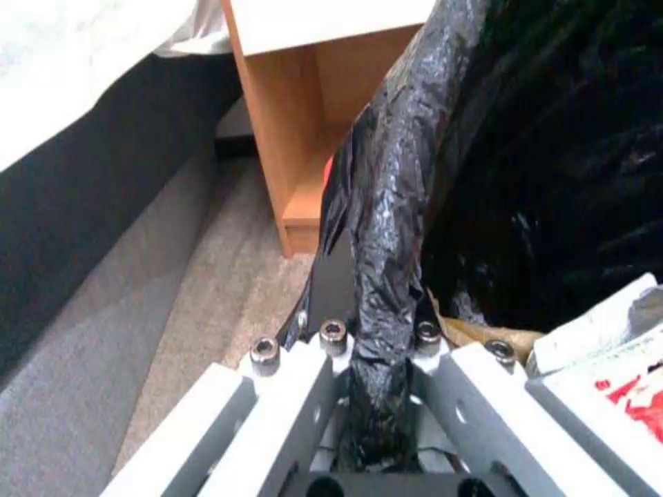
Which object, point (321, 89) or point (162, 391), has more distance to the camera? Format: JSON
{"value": "point (321, 89)"}
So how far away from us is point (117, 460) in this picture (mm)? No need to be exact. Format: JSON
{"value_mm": 412}
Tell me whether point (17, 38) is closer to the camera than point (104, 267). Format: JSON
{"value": true}
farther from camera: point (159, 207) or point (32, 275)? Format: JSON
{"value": "point (159, 207)"}
